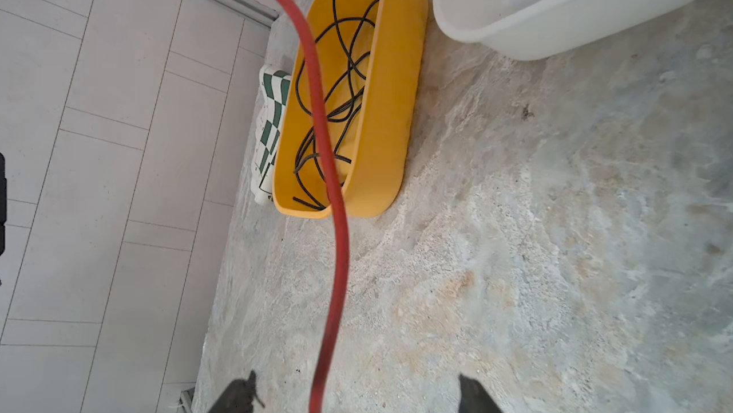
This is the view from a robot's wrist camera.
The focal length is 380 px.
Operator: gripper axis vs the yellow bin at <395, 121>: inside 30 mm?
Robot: No
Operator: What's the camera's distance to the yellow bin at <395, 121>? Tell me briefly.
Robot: Maybe 331 mm.
